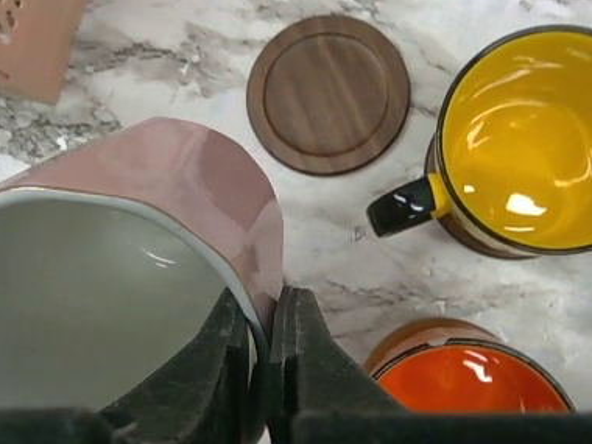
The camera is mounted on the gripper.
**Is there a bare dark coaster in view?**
yes

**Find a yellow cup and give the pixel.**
(558, 144)

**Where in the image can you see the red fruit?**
This photo doesn't show any red fruit.

